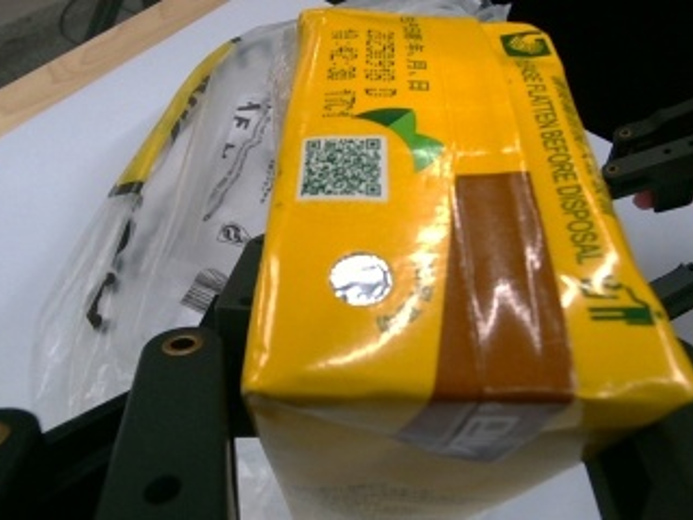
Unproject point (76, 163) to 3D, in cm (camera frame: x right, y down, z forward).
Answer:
(-16.9, -6.0, 28.8)

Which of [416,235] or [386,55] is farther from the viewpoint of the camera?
[386,55]

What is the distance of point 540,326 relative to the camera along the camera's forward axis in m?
0.061

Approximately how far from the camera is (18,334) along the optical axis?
0.749ft

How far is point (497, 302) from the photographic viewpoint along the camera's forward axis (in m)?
0.063

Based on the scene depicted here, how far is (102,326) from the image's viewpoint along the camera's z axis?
18.0cm

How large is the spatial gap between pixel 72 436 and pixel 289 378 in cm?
3.9

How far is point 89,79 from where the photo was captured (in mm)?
356

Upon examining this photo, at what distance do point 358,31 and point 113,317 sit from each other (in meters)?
0.147

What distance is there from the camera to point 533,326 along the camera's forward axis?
2.41 inches

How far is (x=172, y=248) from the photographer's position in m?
0.264

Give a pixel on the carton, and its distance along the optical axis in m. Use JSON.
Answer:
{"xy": [445, 269], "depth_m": 0.065}

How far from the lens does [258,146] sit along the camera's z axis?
0.306 metres

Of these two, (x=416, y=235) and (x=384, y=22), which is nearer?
(x=416, y=235)

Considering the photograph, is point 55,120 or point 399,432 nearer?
point 399,432

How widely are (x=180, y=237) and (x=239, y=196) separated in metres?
0.047

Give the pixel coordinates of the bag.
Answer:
(174, 228)

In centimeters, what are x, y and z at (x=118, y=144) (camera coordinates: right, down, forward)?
(-15.0, -7.6, 30.3)

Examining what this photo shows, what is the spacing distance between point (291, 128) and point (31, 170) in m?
0.273
